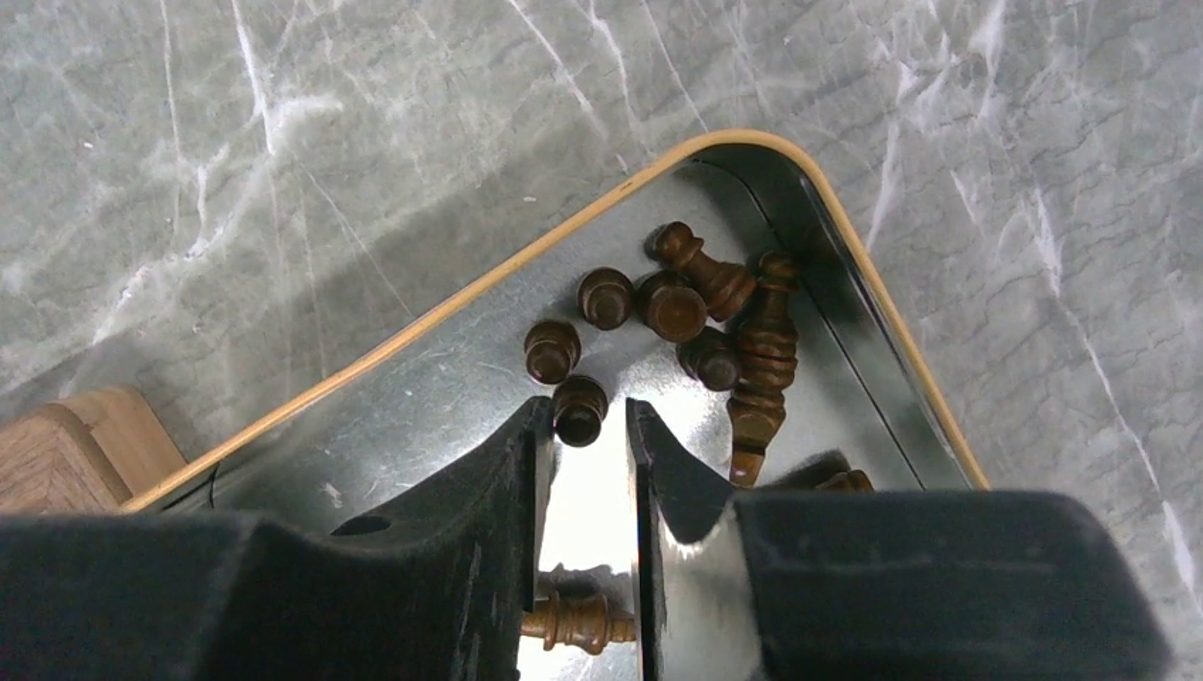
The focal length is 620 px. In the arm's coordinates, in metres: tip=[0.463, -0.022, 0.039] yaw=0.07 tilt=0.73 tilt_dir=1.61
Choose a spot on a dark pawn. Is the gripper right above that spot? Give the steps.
Dark pawn: at (579, 407)
Going straight down, the gripper lands at: (589, 408)
Gap right in the image ≈ -0.003 m
Gap up in the image ≈ 0.000 m
Image right, in the arm's axes = (cos(yaw), sin(yaw)) = (cos(0.07), sin(0.07)) = (0.998, 0.070)
Image up, in the arm's axes = (-sin(yaw), cos(yaw)) = (-0.070, 0.998)
Move = gap right * image right + gap up * image up = -0.003 * (0.998, 0.070) + 0.000 * (-0.070, 0.998) = (-0.003, 0.000) m
Target = tip + move = (0.463, -0.022) + (-0.003, 0.000) = (0.460, -0.022) m
Length of the move = sqrt((-0.003)^2 + 0.000^2) = 0.003 m
Lined up (within 0.02 m)? 0.003 < 0.02, so yes
